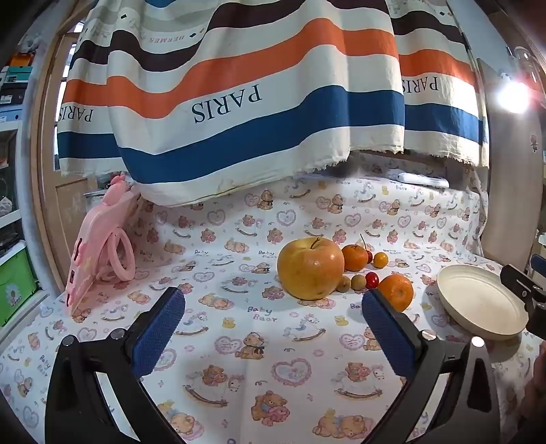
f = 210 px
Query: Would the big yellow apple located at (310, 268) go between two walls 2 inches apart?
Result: No.
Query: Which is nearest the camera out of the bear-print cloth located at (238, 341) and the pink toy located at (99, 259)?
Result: The bear-print cloth.
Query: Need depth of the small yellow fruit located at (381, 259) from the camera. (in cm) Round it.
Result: 33 centimetres.
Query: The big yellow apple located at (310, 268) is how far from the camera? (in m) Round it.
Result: 0.24 metres.
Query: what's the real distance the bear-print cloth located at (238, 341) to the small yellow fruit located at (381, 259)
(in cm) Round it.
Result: 27 centimetres.
